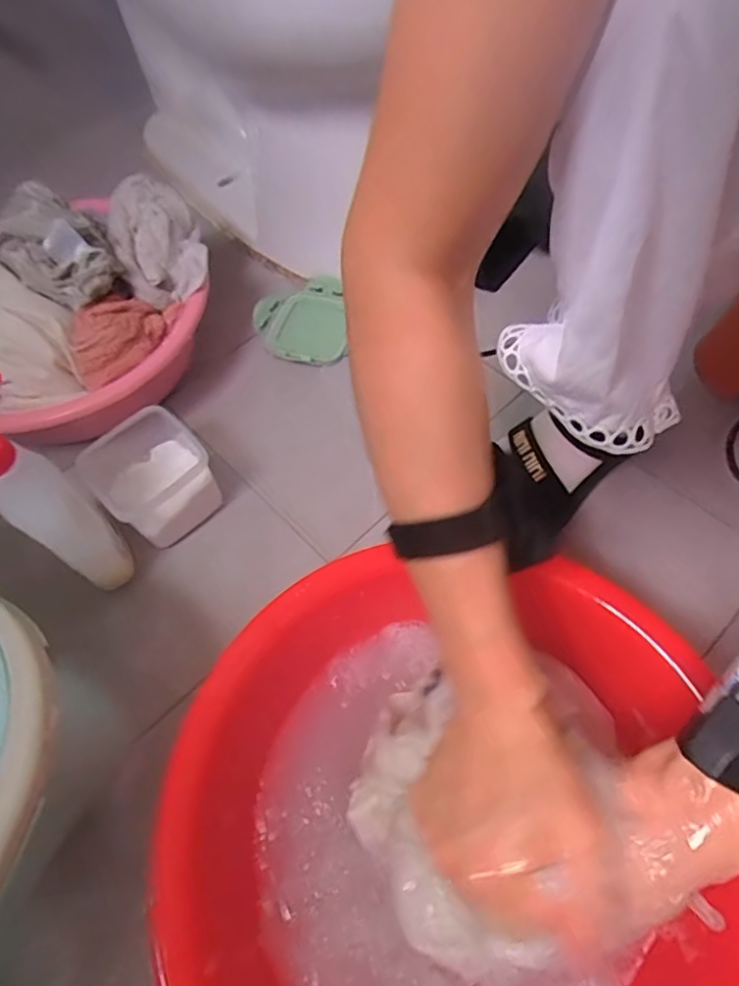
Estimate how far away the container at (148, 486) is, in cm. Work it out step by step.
Opposite edges: (112, 429), (196, 528)
Physical size ≈ 13.3 cm
Size in pixels = sqrt((196 - 112)^2 + (528 - 429)^2) = 130 px
Focal length ≈ 590 px
Distance from the camera = focal length * physical size / size in pixels = 590 * 13.3 / 130 = 60.4 cm
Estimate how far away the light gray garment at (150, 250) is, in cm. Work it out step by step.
Opposite edges: (128, 176), (184, 301)
Physical size ≈ 15.1 cm
Size in pixels = sqrt((184 - 128)^2 + (301 - 176)^2) = 137 px
Distance from the camera = focal length * physical size / size in pixels = 590 * 15.1 / 137 = 65.0 cm
